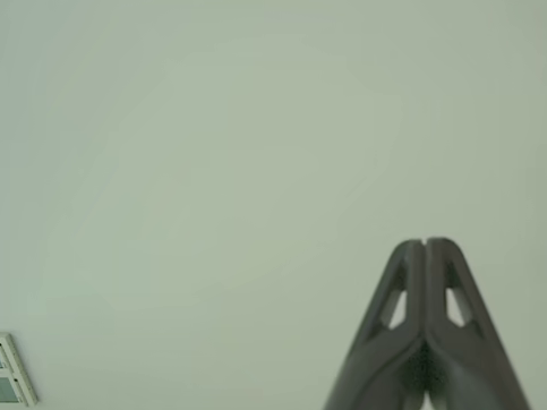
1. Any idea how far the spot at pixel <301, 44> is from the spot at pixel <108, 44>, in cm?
24.8 centimeters
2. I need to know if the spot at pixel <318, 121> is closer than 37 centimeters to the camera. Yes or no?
no
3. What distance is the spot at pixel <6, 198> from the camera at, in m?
0.906 meters
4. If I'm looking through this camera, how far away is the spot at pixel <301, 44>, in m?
0.767 meters
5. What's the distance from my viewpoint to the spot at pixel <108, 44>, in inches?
31.0 inches
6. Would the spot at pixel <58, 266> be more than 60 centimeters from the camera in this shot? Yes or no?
yes
